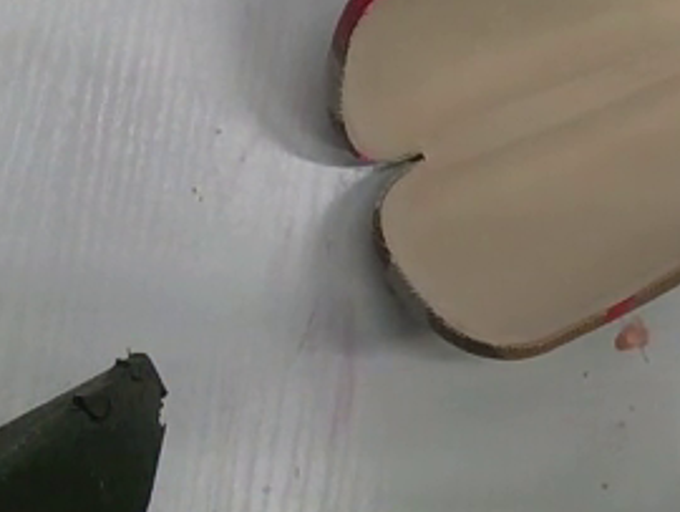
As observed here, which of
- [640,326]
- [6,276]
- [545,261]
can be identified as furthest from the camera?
[640,326]

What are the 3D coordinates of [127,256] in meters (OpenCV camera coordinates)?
(-0.048, 0.000, 0.237)

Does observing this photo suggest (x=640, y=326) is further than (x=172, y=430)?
Yes

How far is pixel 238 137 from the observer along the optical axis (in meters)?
0.25

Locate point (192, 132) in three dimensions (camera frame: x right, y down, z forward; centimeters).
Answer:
(-3.4, -2.9, 24.2)

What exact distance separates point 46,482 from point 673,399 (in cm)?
23.3

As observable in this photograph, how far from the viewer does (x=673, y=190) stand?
0.880ft

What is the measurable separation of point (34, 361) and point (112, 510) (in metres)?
0.10

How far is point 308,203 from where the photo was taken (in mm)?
254

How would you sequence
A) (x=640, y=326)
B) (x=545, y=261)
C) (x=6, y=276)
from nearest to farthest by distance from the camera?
(x=6, y=276)
(x=545, y=261)
(x=640, y=326)

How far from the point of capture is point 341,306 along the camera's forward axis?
0.26 metres

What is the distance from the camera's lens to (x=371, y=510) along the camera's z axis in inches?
10.37

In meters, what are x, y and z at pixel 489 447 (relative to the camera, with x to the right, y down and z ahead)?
(0.043, 0.054, 0.277)

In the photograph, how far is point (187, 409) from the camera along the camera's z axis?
244 millimetres

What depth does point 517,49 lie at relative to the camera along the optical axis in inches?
10.80

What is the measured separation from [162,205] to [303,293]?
41 mm

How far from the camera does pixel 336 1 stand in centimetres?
25.4

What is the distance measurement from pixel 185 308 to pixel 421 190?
0.07m

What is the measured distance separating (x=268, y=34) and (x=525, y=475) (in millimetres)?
142

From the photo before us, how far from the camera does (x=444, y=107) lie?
26.6 centimetres

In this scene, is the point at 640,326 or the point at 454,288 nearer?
the point at 454,288

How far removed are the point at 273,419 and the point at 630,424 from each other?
0.12 meters

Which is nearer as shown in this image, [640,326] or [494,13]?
[494,13]
